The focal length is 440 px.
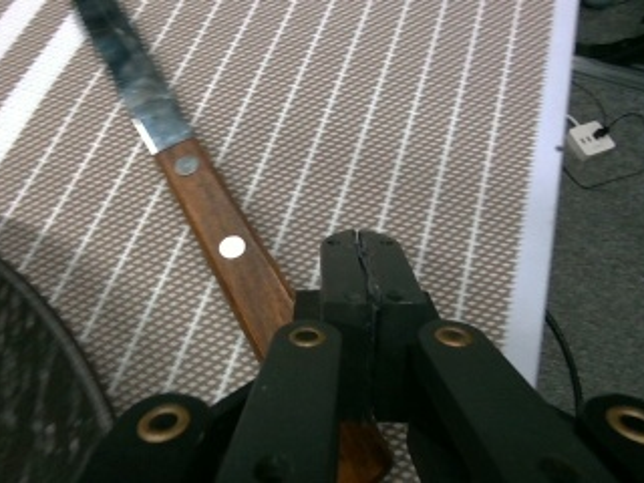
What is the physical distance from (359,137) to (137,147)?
68 mm

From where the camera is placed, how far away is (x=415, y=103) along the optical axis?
5.50 inches

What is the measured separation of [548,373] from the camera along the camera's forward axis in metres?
0.748

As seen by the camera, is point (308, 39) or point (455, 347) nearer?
point (455, 347)

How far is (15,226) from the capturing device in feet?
0.402

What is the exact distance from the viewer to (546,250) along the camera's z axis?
0.402ft

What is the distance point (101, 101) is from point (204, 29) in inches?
1.70

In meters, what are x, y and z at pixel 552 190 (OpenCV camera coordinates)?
(0.068, -0.015, 0.130)

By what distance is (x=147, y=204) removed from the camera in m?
0.125

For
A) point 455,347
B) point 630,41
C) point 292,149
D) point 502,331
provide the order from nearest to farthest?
point 455,347 < point 502,331 < point 292,149 < point 630,41

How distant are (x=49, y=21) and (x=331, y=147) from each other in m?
0.113

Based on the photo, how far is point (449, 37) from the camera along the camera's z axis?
0.150 m

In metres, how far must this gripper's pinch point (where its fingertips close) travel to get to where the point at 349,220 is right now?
0.017

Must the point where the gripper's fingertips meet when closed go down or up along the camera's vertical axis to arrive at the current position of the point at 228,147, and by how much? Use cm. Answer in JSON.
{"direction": "up", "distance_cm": 3.5}

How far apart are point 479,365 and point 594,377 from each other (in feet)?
2.745

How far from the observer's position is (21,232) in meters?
0.122

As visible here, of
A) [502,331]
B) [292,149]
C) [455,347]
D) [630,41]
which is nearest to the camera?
[455,347]

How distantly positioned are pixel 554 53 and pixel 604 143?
926mm

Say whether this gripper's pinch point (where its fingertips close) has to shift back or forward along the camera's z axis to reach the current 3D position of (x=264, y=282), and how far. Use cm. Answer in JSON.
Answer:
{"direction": "back", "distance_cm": 2.0}

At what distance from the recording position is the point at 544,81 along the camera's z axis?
0.473ft

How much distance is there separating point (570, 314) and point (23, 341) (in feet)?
2.848

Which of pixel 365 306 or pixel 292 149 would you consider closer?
pixel 365 306

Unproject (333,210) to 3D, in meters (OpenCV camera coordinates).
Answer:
(0.003, -0.009, 0.125)

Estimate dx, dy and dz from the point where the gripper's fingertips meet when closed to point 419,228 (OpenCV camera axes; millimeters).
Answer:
(19, -10, 12)

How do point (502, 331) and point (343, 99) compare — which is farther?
point (343, 99)

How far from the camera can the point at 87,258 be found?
0.390 feet

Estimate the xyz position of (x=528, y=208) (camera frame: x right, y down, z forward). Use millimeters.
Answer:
(60, -10, 127)
